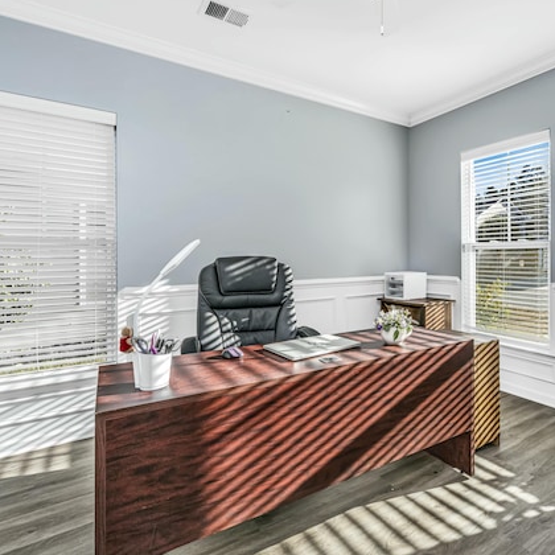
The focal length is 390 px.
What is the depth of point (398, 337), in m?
2.111
